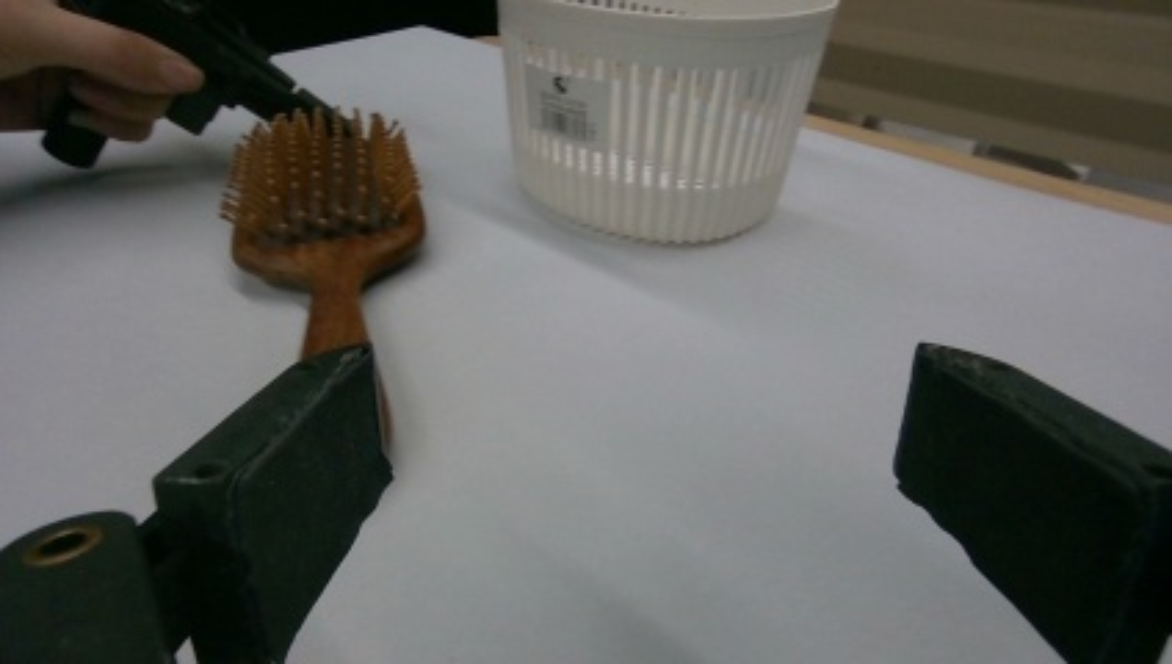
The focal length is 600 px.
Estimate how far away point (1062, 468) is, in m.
0.07
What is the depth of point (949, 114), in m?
1.26
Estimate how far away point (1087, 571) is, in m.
0.07
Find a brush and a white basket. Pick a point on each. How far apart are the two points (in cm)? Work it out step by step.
Brush: pixel (324, 208), depth ≈ 26.7 cm
White basket: pixel (662, 87), depth ≈ 24.2 cm
Offset in the image plane ≈ 15.3 cm
Depth offset = 26.7 − 24.2 = 2.5 cm
Straight-line distance = √(offset in the image plane² + depth offset²) = √(15.3² + 2.5²) = 15.5 cm
